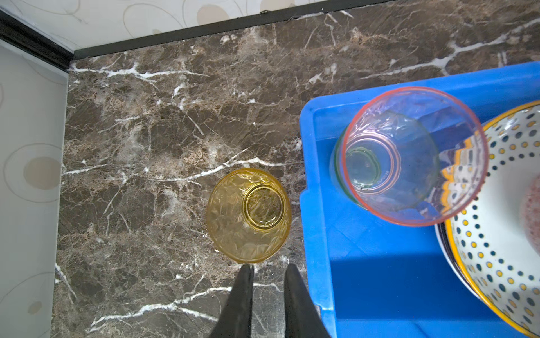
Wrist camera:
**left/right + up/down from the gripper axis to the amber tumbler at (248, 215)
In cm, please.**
Move the gripper 2.4 cm left and 8.6 cm down.

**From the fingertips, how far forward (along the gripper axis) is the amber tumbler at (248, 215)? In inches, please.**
I'd say 5.9 in.

